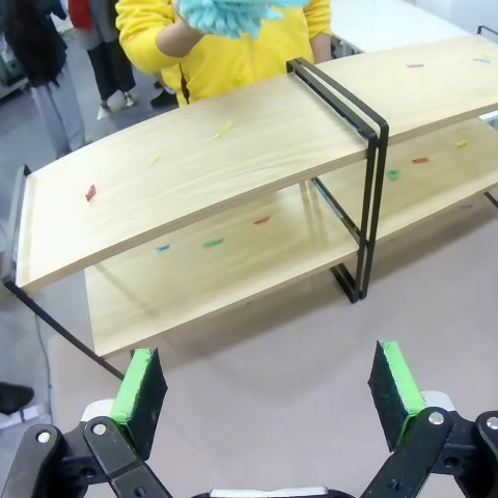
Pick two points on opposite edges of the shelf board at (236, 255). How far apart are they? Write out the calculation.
Real span ≈ 39.2 cm
Endpoints: (90, 315), (335, 216)
Span in the image = √((335 − 90)² + (315 − 216)²) = 264 px
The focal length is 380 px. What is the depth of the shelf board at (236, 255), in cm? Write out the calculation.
Distance from the camera = focal length × real span ÷ span in the image = 380 × 39.2 ÷ 264 = 56.4 cm
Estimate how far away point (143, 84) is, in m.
3.159
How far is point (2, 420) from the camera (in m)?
1.342
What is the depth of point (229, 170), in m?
0.372
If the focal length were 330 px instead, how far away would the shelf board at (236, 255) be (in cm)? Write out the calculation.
Distance from the camera = focal length × real span ÷ span in the image = 330 × 39.2 ÷ 264 = 49.0 cm
